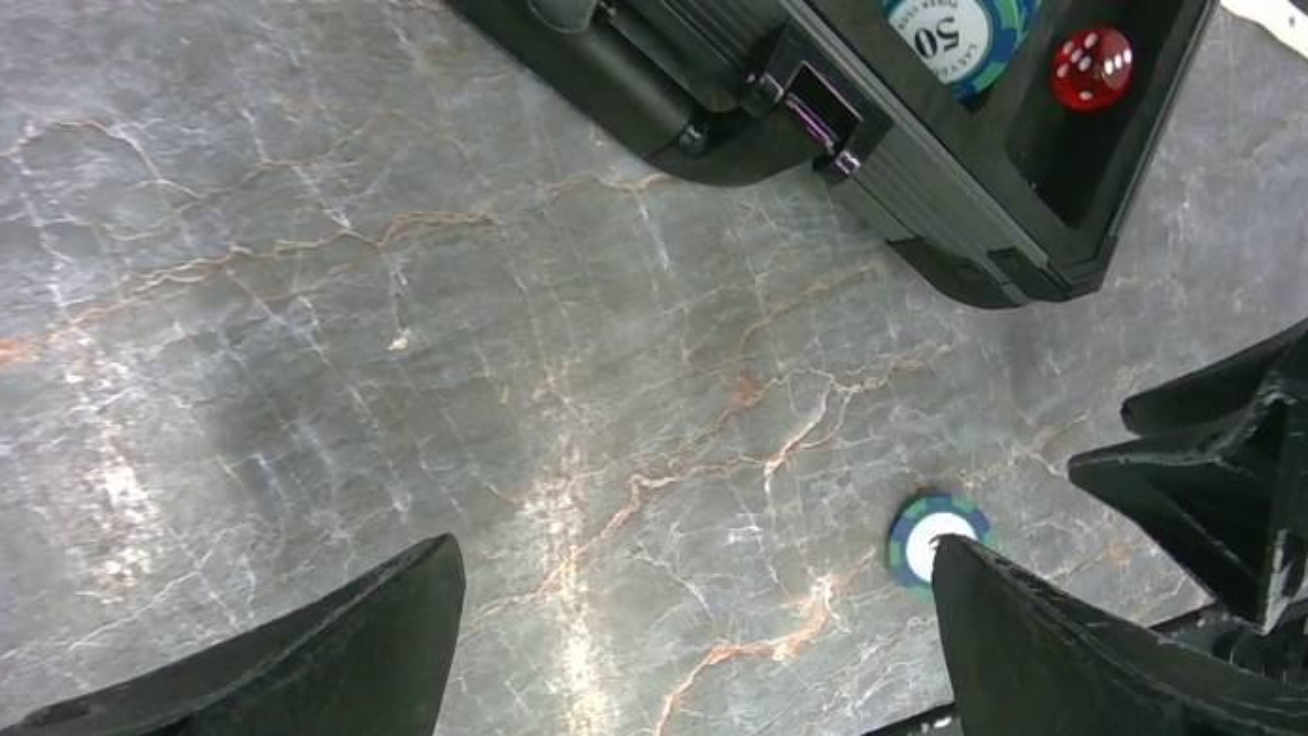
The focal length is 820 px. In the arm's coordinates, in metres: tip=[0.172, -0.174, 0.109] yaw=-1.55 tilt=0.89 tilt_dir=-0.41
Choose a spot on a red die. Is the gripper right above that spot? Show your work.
Red die: at (1091, 66)
Going straight down, the gripper lands at: (540, 490)
Error right in the picture ~ 0.160 m
Error up in the picture ~ 0.128 m
Picture right, in the arm's axes = (cos(yaw), sin(yaw)) = (cos(-1.55), sin(-1.55)) = (0.021, -1.000)
Picture up, in the arm's axes = (-sin(yaw), cos(yaw)) = (1.000, 0.021)
Move = error right * picture right + error up * picture up = 0.160 * (0.021, -1.000) + 0.128 * (1.000, 0.021) = (0.131, -0.157) m
Goal = tip + move = (0.172, -0.174) + (0.131, -0.157) = (0.303, -0.331) m
Distance to move = sqrt(0.131**2 + (-0.157)**2) = 0.204 m
Lined up (within 0.02 m)? 0.204 >= 0.02, so no
